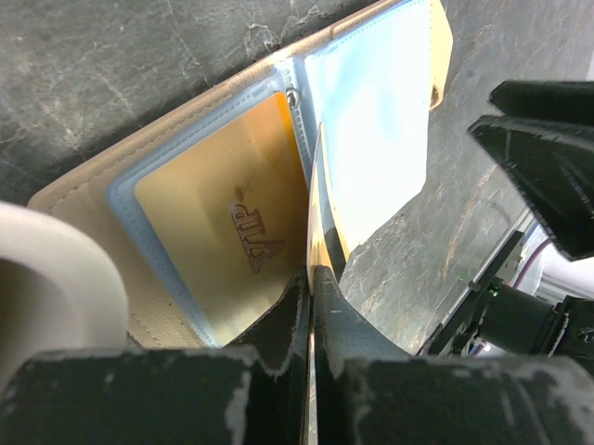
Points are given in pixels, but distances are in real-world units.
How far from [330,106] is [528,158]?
10.2 centimetres

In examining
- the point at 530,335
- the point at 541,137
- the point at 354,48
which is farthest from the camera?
the point at 530,335

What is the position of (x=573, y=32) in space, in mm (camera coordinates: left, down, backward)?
(-251, -173, -349)

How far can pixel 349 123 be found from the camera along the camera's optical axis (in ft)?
0.480

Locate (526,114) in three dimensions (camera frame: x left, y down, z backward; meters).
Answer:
(-0.116, -0.054, -0.195)

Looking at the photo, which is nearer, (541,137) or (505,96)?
(541,137)

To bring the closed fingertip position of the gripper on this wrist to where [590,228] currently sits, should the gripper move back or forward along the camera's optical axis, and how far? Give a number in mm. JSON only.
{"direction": "forward", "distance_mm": 27}

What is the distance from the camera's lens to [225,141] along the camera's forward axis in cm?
11.3

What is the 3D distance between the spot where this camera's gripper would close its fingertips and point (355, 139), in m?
0.053

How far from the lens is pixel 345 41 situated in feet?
0.427

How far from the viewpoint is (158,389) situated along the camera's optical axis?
0.032 meters

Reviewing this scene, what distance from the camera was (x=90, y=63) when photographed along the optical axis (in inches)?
3.57

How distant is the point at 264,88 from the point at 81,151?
53 millimetres

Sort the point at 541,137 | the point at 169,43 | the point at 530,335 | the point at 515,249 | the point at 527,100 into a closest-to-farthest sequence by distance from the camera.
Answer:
the point at 169,43
the point at 541,137
the point at 527,100
the point at 530,335
the point at 515,249

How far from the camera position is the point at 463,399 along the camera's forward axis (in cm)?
3.0

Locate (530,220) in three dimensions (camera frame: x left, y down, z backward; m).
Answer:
(-0.282, -0.003, -0.469)

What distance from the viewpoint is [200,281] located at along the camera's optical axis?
0.121 m

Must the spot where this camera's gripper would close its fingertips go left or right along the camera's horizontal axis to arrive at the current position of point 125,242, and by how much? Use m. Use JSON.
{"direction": "left", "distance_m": 0.048}

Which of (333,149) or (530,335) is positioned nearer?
(333,149)

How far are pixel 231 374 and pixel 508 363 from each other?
0.89 inches

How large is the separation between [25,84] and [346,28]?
9.7cm

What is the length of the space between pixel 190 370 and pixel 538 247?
0.592 meters

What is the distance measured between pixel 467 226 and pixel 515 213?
0.142 metres

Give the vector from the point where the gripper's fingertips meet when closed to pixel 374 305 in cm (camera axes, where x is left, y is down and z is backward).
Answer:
(-4.1, 3.1, -9.0)

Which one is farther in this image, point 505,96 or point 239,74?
point 505,96

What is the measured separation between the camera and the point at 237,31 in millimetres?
113

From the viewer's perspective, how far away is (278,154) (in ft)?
0.422
